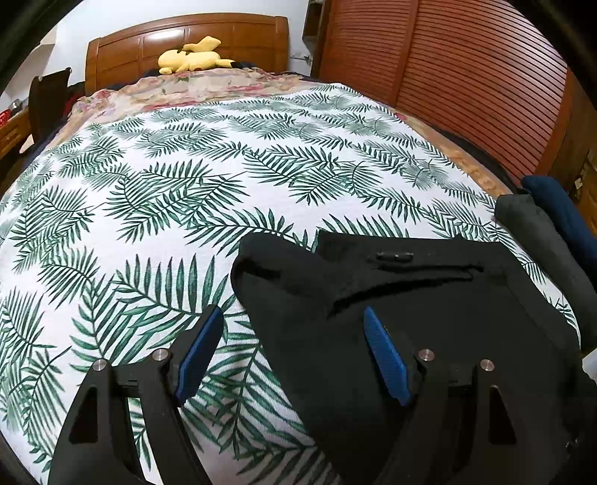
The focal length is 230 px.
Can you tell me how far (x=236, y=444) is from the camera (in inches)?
3.71

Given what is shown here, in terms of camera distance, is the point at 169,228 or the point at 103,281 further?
the point at 169,228

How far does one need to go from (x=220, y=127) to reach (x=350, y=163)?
0.888 ft

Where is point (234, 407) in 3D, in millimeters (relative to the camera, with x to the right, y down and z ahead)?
(-35, 93, 111)

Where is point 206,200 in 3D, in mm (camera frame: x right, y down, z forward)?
(-96, -56, 238)

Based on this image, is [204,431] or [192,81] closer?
[204,431]

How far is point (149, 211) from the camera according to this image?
0.218 m

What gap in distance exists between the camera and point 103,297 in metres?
0.142

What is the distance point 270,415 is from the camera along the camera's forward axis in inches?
4.37

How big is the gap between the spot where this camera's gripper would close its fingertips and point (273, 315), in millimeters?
14

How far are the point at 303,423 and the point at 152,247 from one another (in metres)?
0.187

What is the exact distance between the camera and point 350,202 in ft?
0.867

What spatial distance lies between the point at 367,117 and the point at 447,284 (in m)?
0.527

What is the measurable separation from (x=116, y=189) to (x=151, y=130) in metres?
0.247

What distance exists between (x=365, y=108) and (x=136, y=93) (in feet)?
3.373

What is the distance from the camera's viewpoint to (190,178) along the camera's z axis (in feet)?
0.875

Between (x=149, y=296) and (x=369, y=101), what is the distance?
74.4 cm

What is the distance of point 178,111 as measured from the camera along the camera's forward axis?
1.594 feet

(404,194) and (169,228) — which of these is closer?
(169,228)

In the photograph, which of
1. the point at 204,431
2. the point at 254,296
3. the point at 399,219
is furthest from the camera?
the point at 399,219

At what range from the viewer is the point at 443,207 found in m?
0.296

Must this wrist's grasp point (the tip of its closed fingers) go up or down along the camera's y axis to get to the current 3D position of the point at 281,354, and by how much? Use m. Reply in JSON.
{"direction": "down", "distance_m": 0.026}

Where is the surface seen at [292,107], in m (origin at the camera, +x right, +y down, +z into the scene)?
(-0.003, -0.389, 0.539)

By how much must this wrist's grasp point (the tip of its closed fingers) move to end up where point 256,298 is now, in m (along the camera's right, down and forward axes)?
(-0.024, -0.004, 0.017)

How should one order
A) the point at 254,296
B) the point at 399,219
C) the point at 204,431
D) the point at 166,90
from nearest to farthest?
the point at 204,431
the point at 254,296
the point at 399,219
the point at 166,90

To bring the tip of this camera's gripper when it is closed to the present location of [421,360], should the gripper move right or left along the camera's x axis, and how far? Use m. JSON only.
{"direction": "right", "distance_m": 0.047}

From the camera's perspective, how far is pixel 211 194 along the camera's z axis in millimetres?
248
